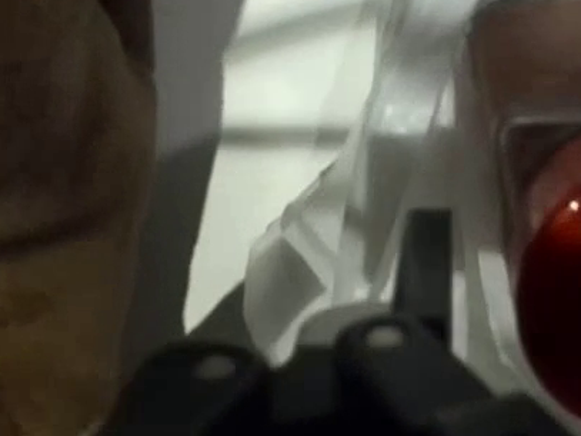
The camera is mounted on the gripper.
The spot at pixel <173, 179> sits 0.255 metres from the camera.
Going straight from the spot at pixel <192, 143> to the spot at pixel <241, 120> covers 0.013 metres.
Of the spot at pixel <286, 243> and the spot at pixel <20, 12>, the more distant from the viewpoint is the spot at pixel <286, 243>.
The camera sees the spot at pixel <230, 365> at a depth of 0.117 metres.
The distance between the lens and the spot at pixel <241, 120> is 0.247 metres.
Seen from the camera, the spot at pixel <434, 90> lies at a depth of 0.185 metres.
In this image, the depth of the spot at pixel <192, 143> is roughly 0.251 metres.
